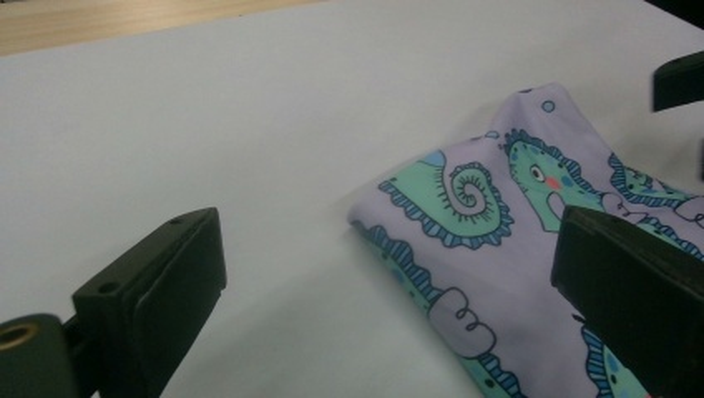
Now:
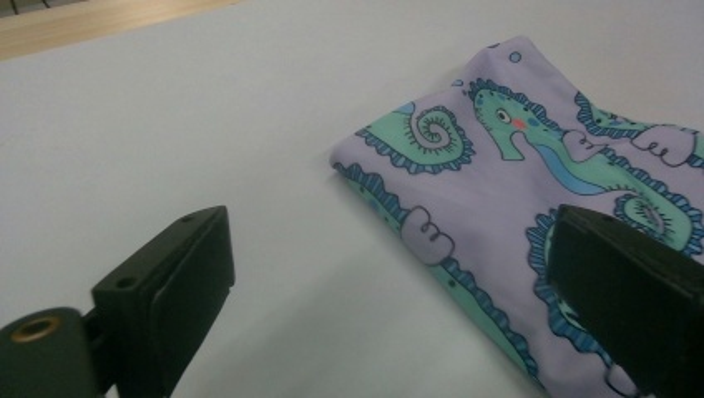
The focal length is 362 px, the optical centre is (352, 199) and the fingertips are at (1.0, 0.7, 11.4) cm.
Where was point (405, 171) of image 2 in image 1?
[439, 242]
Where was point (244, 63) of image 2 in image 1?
[250, 84]
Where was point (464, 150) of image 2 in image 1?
[501, 217]
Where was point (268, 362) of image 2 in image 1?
out of view
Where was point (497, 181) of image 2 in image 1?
[541, 259]
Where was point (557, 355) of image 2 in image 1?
out of view
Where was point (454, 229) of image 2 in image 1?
[496, 320]
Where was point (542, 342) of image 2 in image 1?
out of view
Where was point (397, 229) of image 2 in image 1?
[425, 309]
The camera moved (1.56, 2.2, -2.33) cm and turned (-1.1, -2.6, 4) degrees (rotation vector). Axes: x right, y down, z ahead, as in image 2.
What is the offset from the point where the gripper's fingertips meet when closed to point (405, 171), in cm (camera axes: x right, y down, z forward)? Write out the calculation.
In image 1: (439, 242)
Lens distortion: small
Corrected for the turn = (439, 242) rotated by (1.1, 2.6, -4) degrees = (459, 229)
Shift in y = 229 - 171 = 58 px
Pixels from centre = 229 - 199 = 30 px
Depth = (focal length × move down - pixels from centre × move ahead) / shift = (362 × 2.2 - 30 × (-2.33)) / 58 = (796.4 - (-69.9)) / 58 = 866.3 / 58 = 14.9 cm
Right of the camera = (x - centre x) × depth / focal length = (405 - 352) × 14.9 / 362 = 2.2 cm
Down from the camera = (y - centre y) × depth / focal length = (171 - 199) × 14.9 / 362 = -1.2 cm
Offset = (right, down, depth) - fingertips = (2.2, -1.2, 14.9) - (1.0, 0.7, 11.4) = (1.2, -1.9, 3.5) cm
Between the fingers? no
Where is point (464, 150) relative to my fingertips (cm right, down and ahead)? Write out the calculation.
In image 1: (501, 217)
Lens distortion: small
Corrected for the turn = (501, 217) rotated by (1.1, 2.6, -4) degrees = (521, 199)
Shift in x = 521 - 464 = 57 px
Pixels from centre = 521 - 352 = 169 px
Depth = (focal length × move right - pixels from centre × move ahead) / shift = (362 × 1.56 - 169 × (-2.33)) / 57 = (564.72 - (-393.77)) / 57 = 958.49 / 57 = 16.8 cm
Right of the camera = (x - centre x) × depth / focal length = (464 - 352) × 16.8 / 362 = 5.2 cm
Down from the camera = (y - centre y) × depth / focal length = (150 - 199) × 16.8 / 362 = -2.3 cm
Offset = (right, down, depth) - fingertips = (5.2, -2.3, 16.8) - (1.0, 0.7, 11.4) = (4.2, -3.0, 5.4) cm
Between the fingers? no
